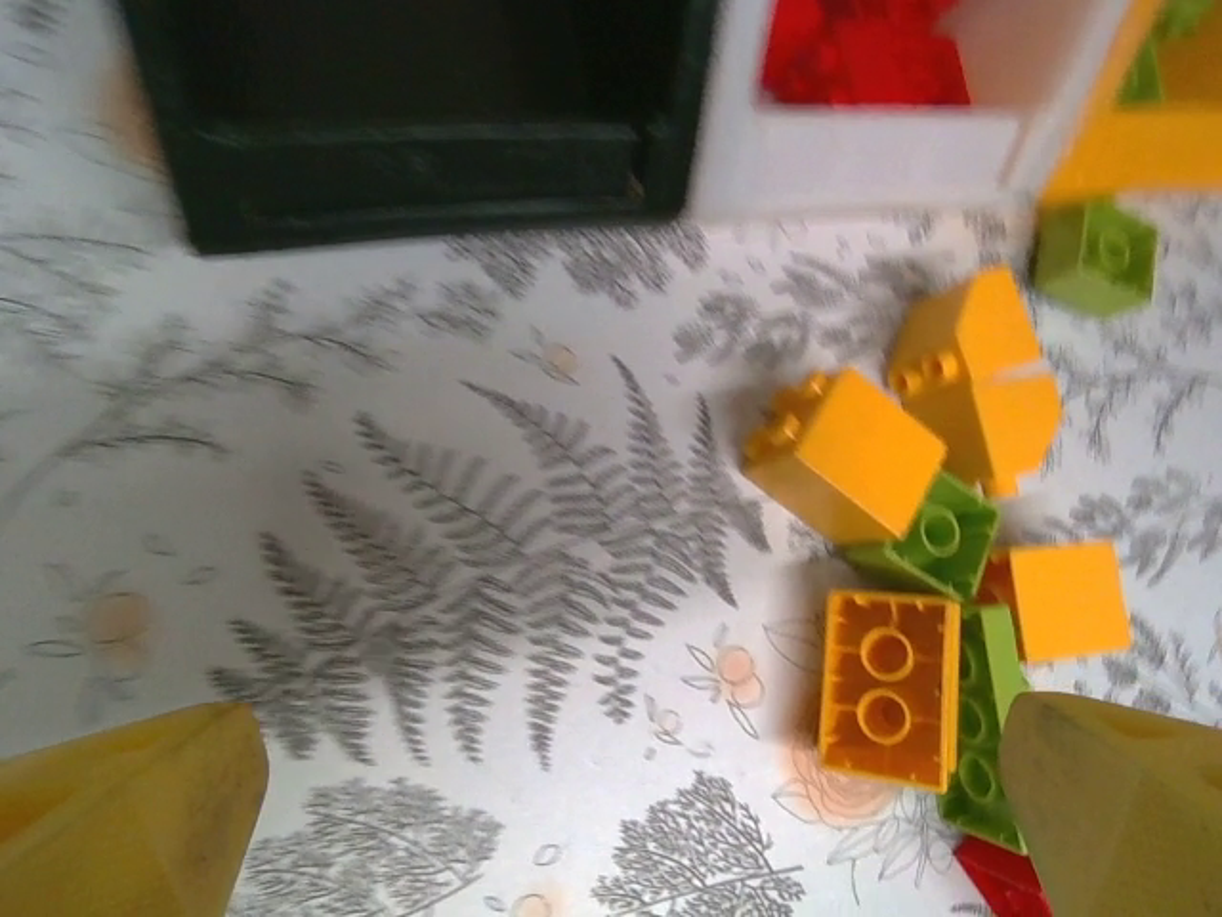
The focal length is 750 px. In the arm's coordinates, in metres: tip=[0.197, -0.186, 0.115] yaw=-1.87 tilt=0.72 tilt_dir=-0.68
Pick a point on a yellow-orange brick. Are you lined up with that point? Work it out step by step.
Yellow-orange brick: at (888, 688)
Going straight down, the gripper lands at: (504, 673)
Offset right in the image ≈ 0.100 m
Offset up in the image ≈ -0.007 m
Image right, in the arm's axes = (cos(yaw), sin(yaw)) = (cos(-1.87), sin(-1.87)) = (-0.295, -0.956)
Image up, in the arm's axes = (-sin(yaw), cos(yaw)) = (0.956, -0.295)
Move = offset right * image right + offset up * image up = 0.100 * (-0.295, -0.956) + (-0.007) * (0.956, -0.295) = (-0.036, -0.094) m
New position = tip + move = (0.197, -0.186) + (-0.036, -0.094) = (0.161, -0.280) m
Length of the move = sqrt((-0.036)^2 + (-0.094)^2) = 0.101 m
Lined up (within 0.02 m)? 0.101 >= 0.02, so no
